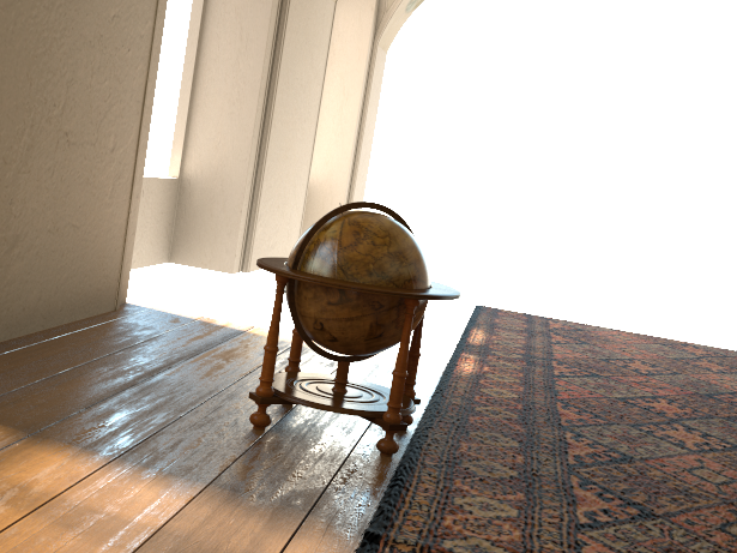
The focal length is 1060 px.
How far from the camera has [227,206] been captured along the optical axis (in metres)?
14.0

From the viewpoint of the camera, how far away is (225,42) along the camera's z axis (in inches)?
543

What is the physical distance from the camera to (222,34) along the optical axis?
1378cm

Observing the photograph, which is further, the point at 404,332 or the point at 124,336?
the point at 124,336

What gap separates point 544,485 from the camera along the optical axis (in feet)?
20.2

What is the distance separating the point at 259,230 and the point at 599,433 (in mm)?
7777

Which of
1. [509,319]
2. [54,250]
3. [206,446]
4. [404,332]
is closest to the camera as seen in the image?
[206,446]

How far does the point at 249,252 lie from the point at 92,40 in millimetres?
6384

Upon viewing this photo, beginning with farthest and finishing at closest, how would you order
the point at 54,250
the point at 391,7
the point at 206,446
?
the point at 391,7 > the point at 54,250 > the point at 206,446

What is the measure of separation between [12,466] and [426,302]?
8.84ft

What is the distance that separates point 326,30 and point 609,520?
12332mm

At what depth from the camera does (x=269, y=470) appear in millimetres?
5578

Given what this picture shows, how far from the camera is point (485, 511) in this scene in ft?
17.9

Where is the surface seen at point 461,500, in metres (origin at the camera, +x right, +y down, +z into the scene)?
(0.48, 1.16, 5.58)

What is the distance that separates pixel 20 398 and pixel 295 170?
10479 mm

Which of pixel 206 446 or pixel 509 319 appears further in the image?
pixel 509 319

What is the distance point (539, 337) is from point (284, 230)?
16.9ft

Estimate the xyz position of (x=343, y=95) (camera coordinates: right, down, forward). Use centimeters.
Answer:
(-52, -366, 2153)

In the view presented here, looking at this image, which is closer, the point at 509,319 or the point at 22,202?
the point at 22,202

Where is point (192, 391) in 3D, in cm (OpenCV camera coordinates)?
(-118, 77, 704)

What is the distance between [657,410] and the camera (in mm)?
9088

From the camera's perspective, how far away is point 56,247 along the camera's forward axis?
821 cm

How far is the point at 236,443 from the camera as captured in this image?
6.00 metres
